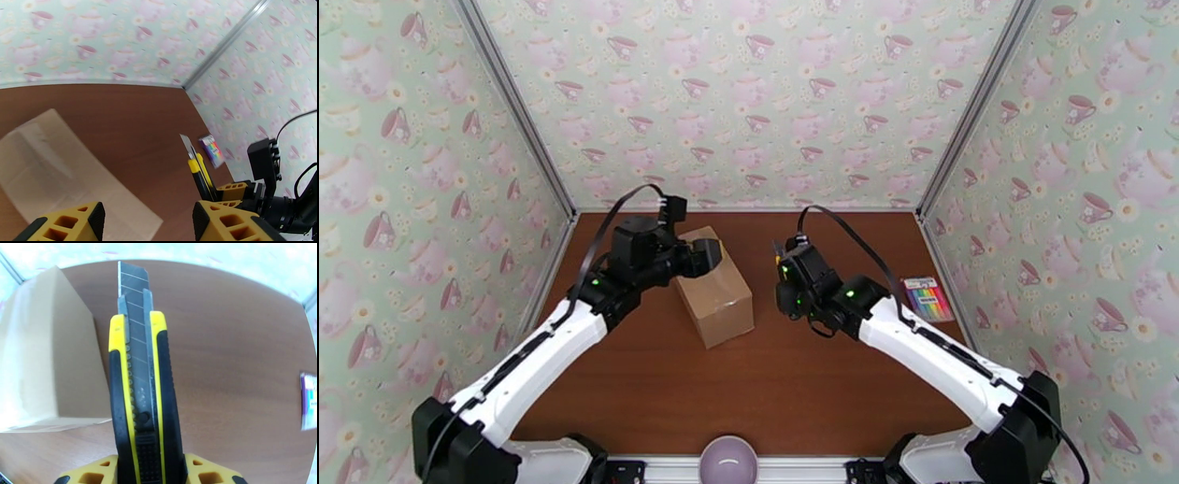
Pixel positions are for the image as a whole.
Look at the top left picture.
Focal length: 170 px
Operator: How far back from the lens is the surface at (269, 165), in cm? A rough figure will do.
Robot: About 16 cm from the camera.
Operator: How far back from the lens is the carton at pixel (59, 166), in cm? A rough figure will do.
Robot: About 18 cm from the camera.
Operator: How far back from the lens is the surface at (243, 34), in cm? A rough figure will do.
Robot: About 59 cm from the camera.
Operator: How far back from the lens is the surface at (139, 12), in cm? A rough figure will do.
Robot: About 40 cm from the camera.
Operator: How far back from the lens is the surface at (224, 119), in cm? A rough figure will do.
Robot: About 74 cm from the camera.
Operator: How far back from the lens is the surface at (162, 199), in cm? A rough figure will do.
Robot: About 42 cm from the camera.
